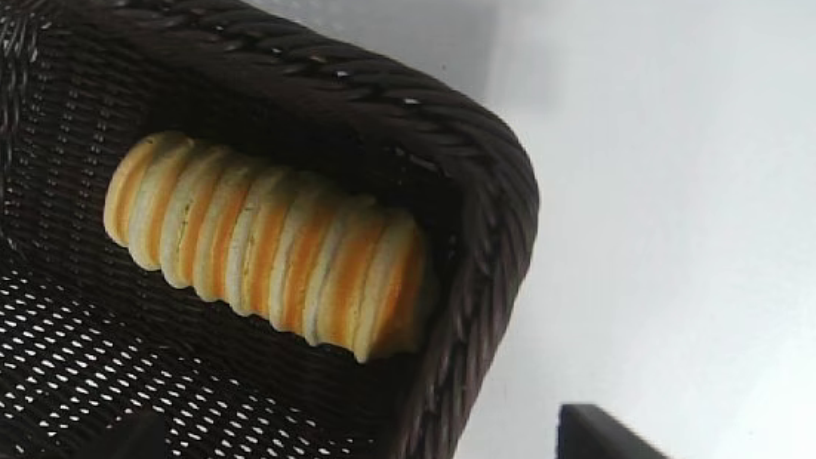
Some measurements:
is the bread seen at (301, 255) over 10 centimeters wide
[A] No [B] Yes
A
The bread seen at (301, 255) — how long is it?
[A] 30.3 centimeters [B] 20.0 centimeters [C] 13.2 centimeters
C
What's the length of the vector from the basket seen at (27, 52) to the bread seen at (301, 255)?
[A] 9.2 centimeters [B] 17.2 centimeters
B
which one closer to camera, the basket seen at (27, 52) or the bread seen at (301, 255)?
[A] the bread [B] the basket
A
